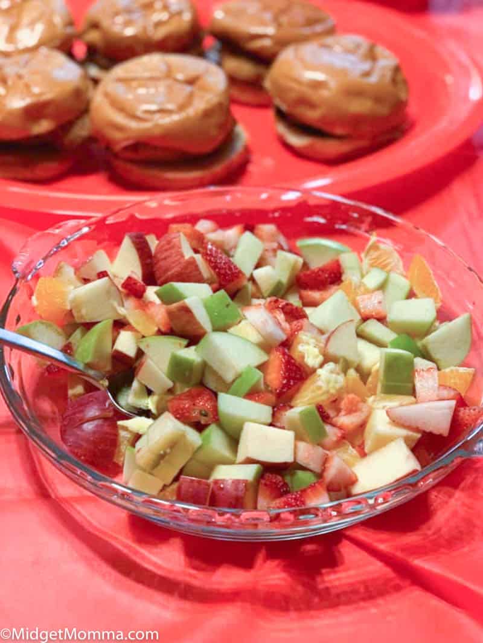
The camera sees the glazed sandwich bun at pixel (168, 121) at a depth of 28.1 inches.
The z-distance from the camera to the strawberry piece with red edge at pixel (223, 269) is 21.8 inches.
From where the picture was taken, the orange citrus chunk at pixel (423, 280) is about 22.6 inches away.
distance from the glazed sandwich bun at pixel (168, 121) to the strawberry piece with red edge at pixel (223, 269) is roughly 7.8 inches
